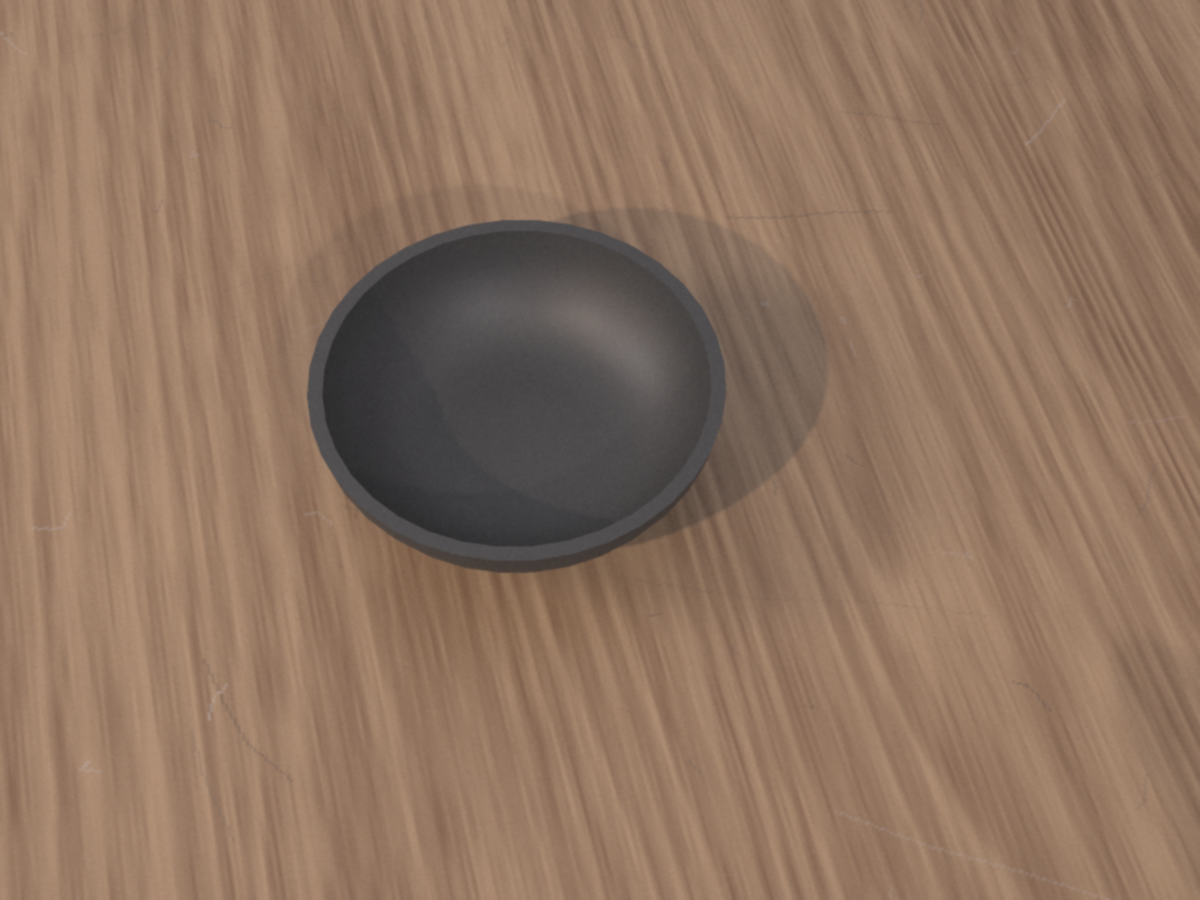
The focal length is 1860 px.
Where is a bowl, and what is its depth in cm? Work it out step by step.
Position in the image: (516, 394)
Opposite edges: (307, 396), (725, 396)
Size in the image = 725 - 307 = 418 px
True size: about 8.2 cm
Depth = focal length * true size / size in the image = 1860 * 8.2 / 418 = 36.5 cm
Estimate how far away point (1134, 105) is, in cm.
44.3
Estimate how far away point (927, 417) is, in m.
0.39
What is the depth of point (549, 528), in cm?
37.2
